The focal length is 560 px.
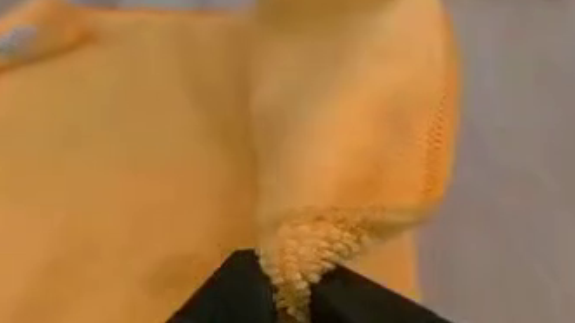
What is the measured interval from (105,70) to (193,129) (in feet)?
0.185

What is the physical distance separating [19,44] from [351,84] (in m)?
0.187

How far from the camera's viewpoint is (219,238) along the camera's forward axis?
0.609 ft

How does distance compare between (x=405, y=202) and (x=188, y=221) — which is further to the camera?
(x=188, y=221)

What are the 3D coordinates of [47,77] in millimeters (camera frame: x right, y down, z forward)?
(-106, -37, 240)

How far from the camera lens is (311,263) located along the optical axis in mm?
92

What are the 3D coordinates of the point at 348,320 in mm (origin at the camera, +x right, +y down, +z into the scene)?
(8, 21, 74)

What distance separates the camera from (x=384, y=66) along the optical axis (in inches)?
4.97

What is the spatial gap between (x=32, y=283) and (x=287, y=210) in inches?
4.35

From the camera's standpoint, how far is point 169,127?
0.221m

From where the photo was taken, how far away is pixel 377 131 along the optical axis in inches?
4.61

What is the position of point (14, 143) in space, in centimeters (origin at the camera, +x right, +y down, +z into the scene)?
(-10.7, -0.7, 21.1)

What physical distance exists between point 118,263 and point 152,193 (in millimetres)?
30

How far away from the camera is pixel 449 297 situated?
8.03 inches

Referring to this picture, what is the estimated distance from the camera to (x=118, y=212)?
192 mm

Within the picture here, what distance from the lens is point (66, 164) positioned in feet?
0.677

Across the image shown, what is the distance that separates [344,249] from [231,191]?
10.6cm

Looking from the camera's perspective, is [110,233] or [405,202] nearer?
[405,202]

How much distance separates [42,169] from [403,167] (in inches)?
5.71

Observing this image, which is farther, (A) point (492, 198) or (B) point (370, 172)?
(A) point (492, 198)

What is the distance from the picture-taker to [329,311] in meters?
0.080
